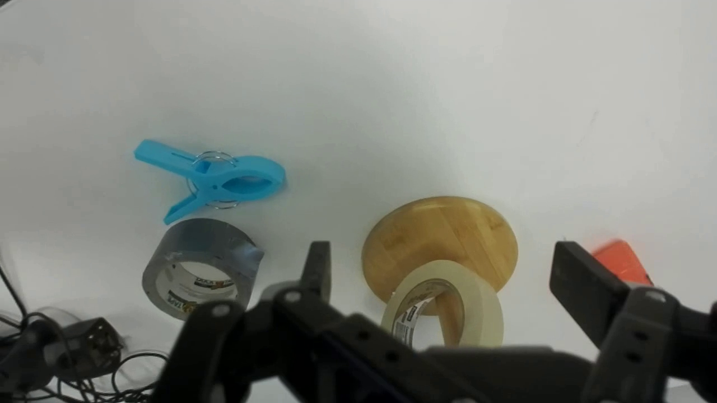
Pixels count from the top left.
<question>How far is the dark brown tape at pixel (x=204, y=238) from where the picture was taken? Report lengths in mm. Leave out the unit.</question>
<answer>393</answer>
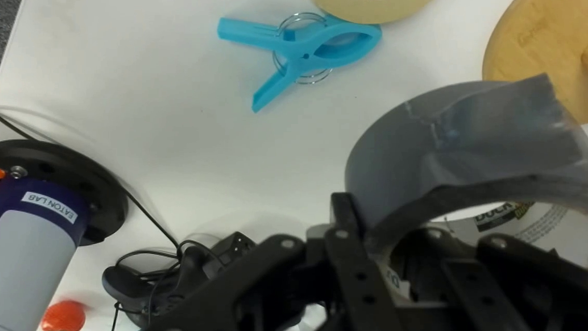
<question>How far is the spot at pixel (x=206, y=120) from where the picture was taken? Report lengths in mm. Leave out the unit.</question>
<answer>369</answer>
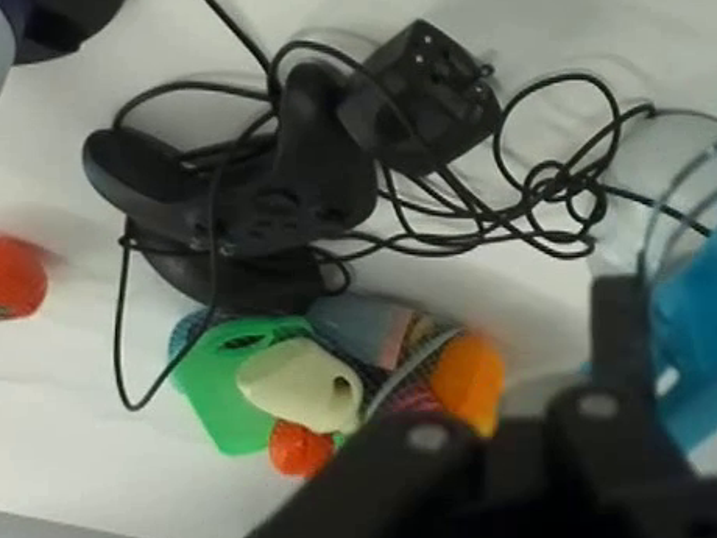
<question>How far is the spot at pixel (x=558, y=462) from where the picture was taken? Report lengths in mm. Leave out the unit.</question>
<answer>118</answer>
